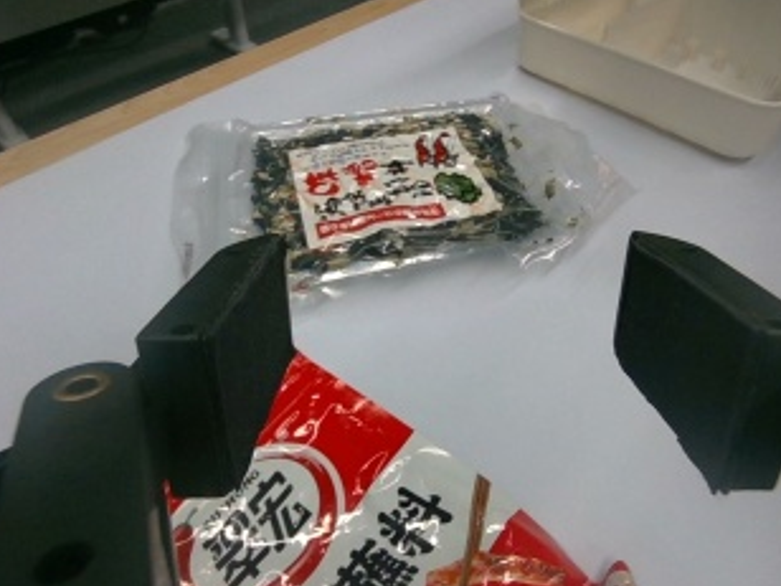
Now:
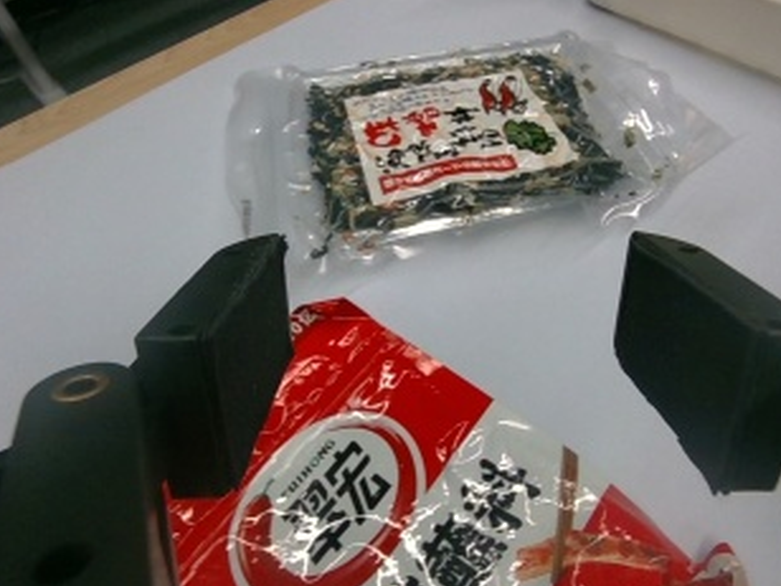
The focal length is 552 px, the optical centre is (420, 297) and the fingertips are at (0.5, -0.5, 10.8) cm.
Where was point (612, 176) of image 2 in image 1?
[531, 224]
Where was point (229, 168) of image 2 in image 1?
[175, 214]
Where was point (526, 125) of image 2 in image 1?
[455, 177]
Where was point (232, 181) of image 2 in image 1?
[176, 225]
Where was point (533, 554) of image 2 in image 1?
[442, 575]
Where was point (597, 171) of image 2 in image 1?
[517, 219]
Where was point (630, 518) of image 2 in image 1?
[534, 540]
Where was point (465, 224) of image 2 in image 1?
[393, 267]
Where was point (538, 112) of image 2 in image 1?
[467, 166]
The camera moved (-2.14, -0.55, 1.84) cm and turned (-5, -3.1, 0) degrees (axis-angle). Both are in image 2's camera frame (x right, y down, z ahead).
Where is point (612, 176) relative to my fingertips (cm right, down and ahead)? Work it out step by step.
Match in image 1: (531, 224)
Lens distortion: small
With the camera's turn undone = (531, 224) rotated by (5, 3.1, 0) degrees = (564, 173)
Parallax in x = 564 − 612 = -48 px
Pixels from centre = 564 − 420 = 144 px
Depth = (focal length × move right − pixels from centre × move ahead) / parallax = (552 × (-2.14) − 144 × 1.84) / (-48) = (-1181.28 − 264.96) / (-48) = -1446.24 / (-48) = 30.1 cm
Right of the camera = (x − centre x) × depth / focal length = (612 − 420) × 30.1 / 552 = 10.5 cm
Down from the camera = (y − centre y) × depth / focal length = (176 − 297) × 30.1 / 552 = -6.6 cm
Offset = (right, down, depth) − fingertips = (10.5, -6.6, 30.1) − (0.5, -0.5, 10.8) = (10.0, -6.1, 19.3) cm
Between the fingers? no
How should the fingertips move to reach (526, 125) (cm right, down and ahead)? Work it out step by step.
Match in image 1: (455, 177)
Lens distortion: small
With the camera's turn undone = (455, 177) rotated by (5, 3.1, 0) degrees = (486, 125)
Parallax in x = 486 − 526 = -40 px
Pixels from centre = 486 − 420 = 66 px
Depth = (focal length × move right − pixels from centre × move ahead) / parallax = (552 × (-2.14) − 66 × 1.84) / (-40) = (-1181.28 − 121.44) / (-40) = -1302.72 / (-40) = 32.6 cm
Right of the camera = (x − centre x) × depth / focal length = (526 − 420) × 32.6 / 552 = 6.3 cm
Down from the camera = (y − centre y) × depth / focal length = (125 − 297) × 32.6 / 552 = -10.2 cm
Offset = (right, down, depth) − fingertips = (6.3, -10.2, 32.6) − (0.5, -0.5, 10.8) = (5.8, -9.7, 21.8) cm
Between the fingers? no
